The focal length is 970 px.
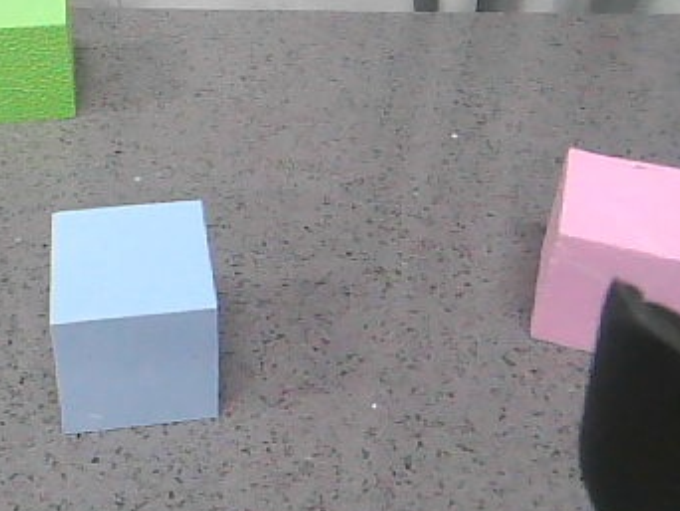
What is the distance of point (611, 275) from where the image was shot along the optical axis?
1.305 feet

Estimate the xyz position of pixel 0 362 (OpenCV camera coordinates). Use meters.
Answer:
(-0.139, 0.045, 0.398)

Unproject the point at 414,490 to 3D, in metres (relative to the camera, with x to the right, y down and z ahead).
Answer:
(0.026, 0.084, 0.373)

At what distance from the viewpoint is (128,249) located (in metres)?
0.365

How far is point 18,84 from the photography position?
0.504 metres

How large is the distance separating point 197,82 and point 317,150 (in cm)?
9.3

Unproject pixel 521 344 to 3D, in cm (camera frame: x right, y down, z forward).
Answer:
(7.6, 3.7, 42.9)

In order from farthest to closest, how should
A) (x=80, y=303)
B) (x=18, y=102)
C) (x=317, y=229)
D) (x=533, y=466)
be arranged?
1. (x=18, y=102)
2. (x=317, y=229)
3. (x=533, y=466)
4. (x=80, y=303)

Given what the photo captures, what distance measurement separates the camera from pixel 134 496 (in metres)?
0.360

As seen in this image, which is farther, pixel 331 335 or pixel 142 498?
pixel 331 335

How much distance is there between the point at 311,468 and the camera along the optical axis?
37.6 cm

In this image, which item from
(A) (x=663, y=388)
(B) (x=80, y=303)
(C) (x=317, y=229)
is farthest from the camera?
(C) (x=317, y=229)

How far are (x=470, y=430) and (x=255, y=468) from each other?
0.277 ft

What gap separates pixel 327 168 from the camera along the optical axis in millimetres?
510

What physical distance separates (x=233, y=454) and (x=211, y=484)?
1.5 centimetres

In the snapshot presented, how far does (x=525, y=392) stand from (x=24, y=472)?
7.76 inches

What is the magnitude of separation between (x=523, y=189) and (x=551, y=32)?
0.169m

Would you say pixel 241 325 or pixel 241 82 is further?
pixel 241 82

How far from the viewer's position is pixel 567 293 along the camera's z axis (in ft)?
1.345

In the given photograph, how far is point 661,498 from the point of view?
9.2 centimetres

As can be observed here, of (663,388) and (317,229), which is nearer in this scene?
(663,388)

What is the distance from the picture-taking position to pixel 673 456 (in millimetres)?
90

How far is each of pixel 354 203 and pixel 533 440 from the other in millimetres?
150
